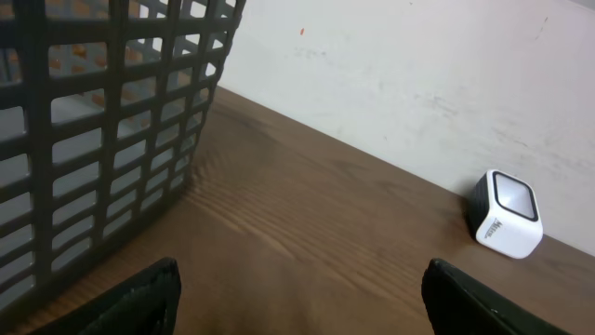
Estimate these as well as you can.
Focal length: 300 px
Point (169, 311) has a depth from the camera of 0.094 metres.
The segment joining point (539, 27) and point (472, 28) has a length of 0.094 metres.
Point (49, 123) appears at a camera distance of 0.128 metres.
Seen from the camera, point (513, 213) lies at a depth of 0.454 metres.
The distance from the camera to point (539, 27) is 0.465 metres.
